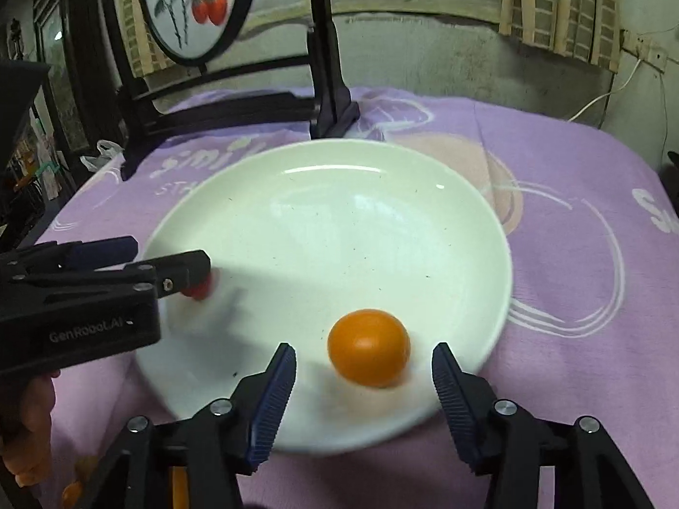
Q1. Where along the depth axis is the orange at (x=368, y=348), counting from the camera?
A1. 128 mm

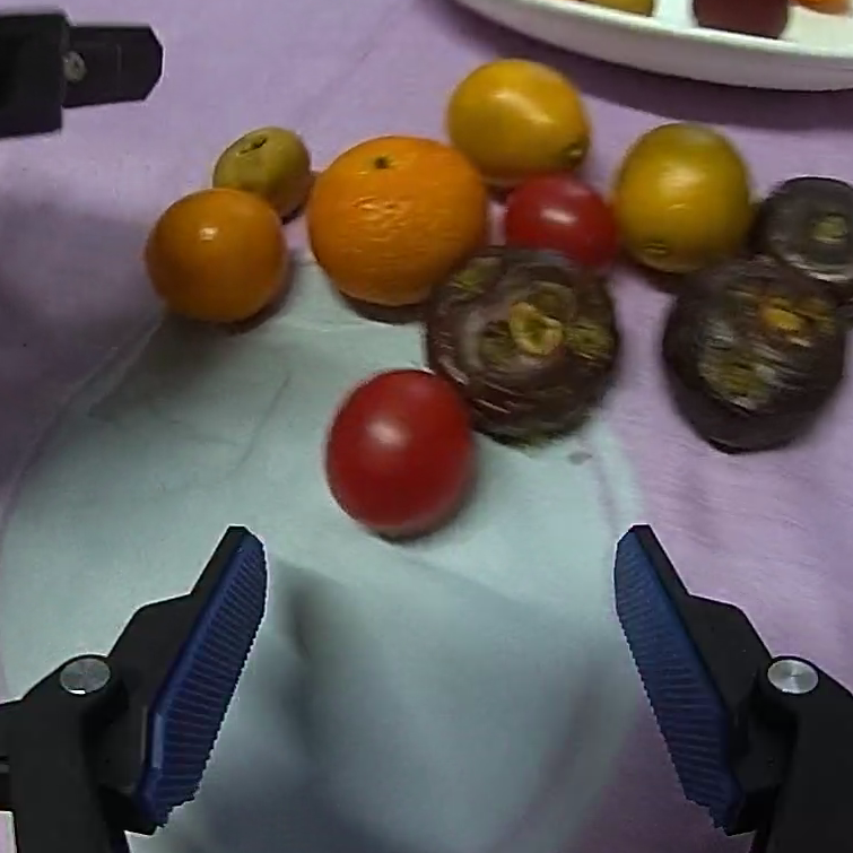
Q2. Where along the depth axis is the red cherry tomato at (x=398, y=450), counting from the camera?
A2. 127 mm

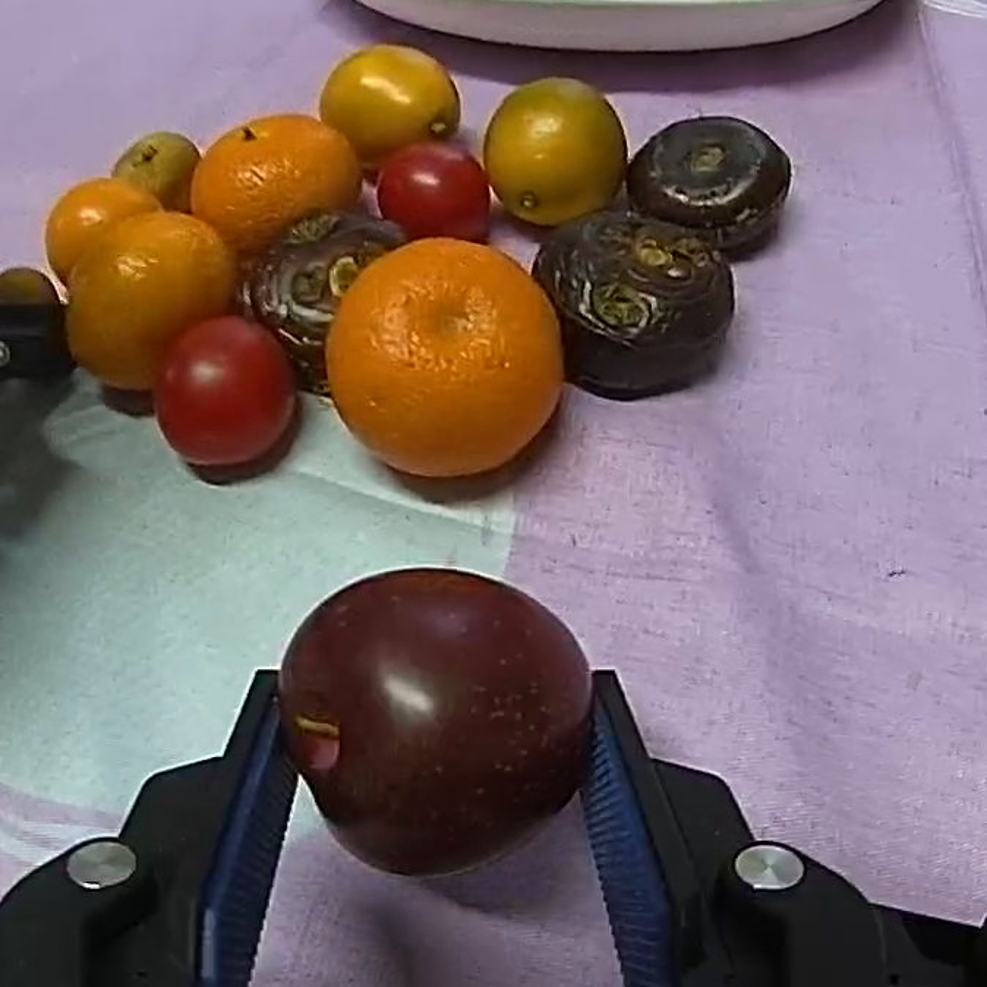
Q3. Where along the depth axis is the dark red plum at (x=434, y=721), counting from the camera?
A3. 97 mm

